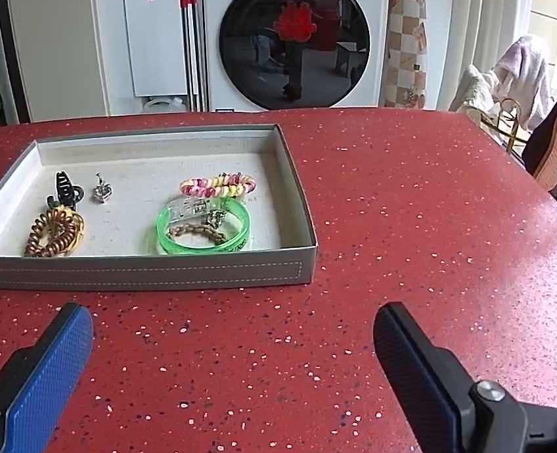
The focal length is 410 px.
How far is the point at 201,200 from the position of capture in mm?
342

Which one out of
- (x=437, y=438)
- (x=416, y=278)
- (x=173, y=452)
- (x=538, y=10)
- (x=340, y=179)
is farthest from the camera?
(x=538, y=10)

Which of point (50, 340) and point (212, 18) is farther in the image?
point (212, 18)

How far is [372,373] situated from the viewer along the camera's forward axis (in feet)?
0.799

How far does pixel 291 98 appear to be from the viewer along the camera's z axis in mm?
1343

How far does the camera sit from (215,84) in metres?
1.285

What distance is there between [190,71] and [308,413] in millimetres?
1050

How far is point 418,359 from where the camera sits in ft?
0.283

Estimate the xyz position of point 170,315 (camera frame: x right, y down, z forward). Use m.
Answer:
(-0.075, 0.063, 0.274)

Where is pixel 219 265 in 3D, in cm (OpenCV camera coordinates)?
(-4.1, 2.8, 27.9)

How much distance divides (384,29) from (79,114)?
3.342ft

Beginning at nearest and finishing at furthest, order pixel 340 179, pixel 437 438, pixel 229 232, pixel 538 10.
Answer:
pixel 437 438, pixel 229 232, pixel 340 179, pixel 538 10

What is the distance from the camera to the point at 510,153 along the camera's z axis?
892 mm

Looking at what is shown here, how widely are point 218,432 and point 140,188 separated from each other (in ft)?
0.869

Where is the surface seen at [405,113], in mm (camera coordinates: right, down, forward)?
(198, -169, 583)

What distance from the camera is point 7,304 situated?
262mm

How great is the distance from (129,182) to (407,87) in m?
1.259

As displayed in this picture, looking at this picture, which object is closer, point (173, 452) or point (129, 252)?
point (173, 452)

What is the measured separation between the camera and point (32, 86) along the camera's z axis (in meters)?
0.954

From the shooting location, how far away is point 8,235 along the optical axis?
1.061 ft

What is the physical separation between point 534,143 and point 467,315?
2.262 feet

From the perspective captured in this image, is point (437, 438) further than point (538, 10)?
No

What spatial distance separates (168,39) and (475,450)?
138.6cm
